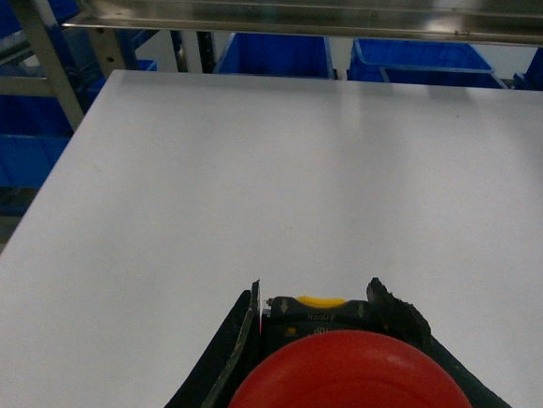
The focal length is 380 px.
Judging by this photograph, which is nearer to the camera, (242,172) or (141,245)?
(141,245)

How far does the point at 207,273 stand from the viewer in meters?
0.337

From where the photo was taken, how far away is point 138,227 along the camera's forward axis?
37.2 cm

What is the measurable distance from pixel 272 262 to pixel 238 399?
28.2 centimetres

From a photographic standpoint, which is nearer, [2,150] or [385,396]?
[385,396]

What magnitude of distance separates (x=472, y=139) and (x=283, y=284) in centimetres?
32.0

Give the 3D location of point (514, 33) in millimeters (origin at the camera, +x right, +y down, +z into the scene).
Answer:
(290, -204, 454)

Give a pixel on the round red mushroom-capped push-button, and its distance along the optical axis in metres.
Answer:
(350, 385), 0.059 metres

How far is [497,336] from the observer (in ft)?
0.982

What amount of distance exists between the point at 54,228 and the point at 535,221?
1.594 feet

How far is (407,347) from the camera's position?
0.066m

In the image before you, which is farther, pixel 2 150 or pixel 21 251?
pixel 2 150

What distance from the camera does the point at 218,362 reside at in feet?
0.222

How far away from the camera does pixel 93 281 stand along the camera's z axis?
0.331 meters

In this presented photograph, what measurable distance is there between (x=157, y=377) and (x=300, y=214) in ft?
0.643

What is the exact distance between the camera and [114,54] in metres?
0.639

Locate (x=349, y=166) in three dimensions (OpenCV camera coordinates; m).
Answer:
(0.089, -0.043, 0.434)

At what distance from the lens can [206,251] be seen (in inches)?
13.88
